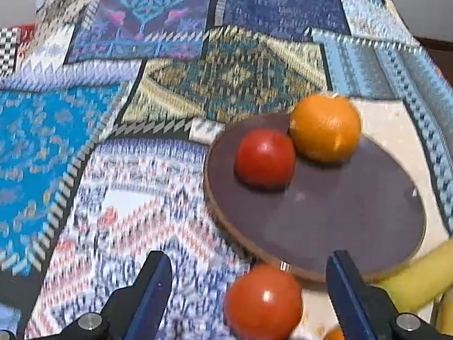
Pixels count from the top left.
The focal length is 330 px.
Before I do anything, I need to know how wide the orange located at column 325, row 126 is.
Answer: I'd estimate 6.6 cm.
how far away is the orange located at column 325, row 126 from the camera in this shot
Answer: It's 27.8 cm away.
